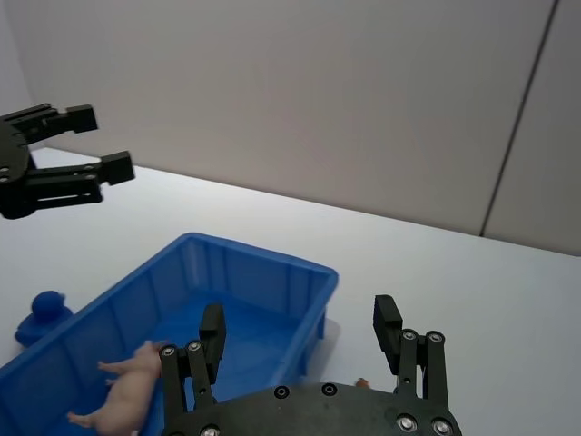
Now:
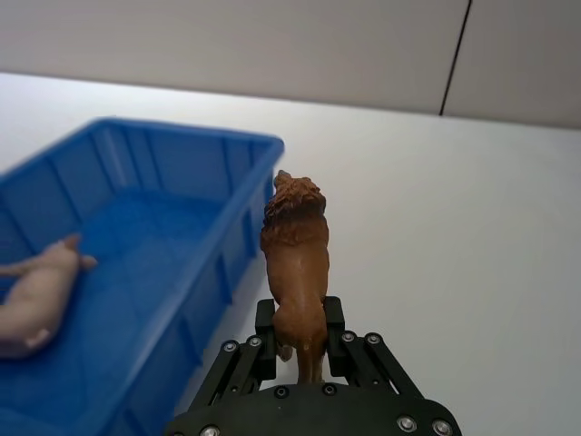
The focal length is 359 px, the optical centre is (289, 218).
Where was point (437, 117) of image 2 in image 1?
[478, 237]
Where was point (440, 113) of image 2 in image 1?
[481, 234]
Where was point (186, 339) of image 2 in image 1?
out of view
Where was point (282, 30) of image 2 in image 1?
[340, 150]
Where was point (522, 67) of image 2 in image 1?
[561, 204]
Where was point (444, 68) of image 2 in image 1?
[486, 196]
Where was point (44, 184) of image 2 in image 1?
[141, 291]
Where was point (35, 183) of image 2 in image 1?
[136, 291]
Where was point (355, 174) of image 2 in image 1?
[398, 295]
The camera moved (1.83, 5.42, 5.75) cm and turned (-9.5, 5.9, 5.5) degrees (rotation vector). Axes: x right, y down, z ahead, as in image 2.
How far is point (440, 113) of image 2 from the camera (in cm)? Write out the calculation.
Same point in image 1: (481, 234)
Lens distortion: small
Corrected for the turn = (481, 234) rotated by (9.5, -5.9, -5.5) degrees = (435, 159)
Shift in y = 159 - 113 = 46 px
Pixels from centre = 159 - 218 = -59 px
Depth = (focal length · move down - pixels from centre · move ahead) / shift = (359 · 5.42 - (-59) · 5.75) / 46 = (1945.78 - (-339.25)) / 46 = 2285.03 / 46 = 49.7 cm
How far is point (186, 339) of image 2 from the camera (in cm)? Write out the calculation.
Same point in image 1: out of view, so can't triangulate
Estimated depth ≈ 18.9 cm
